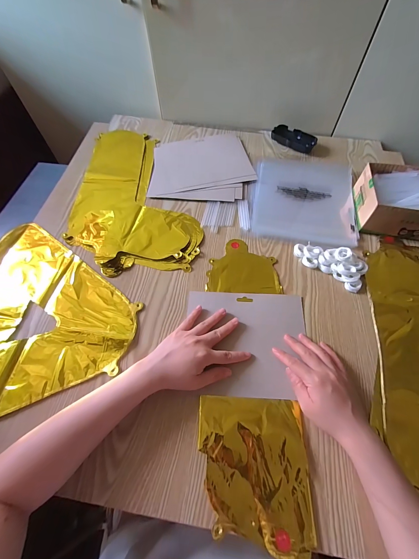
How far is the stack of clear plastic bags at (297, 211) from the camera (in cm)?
54.1
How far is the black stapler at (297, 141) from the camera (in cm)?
62.5
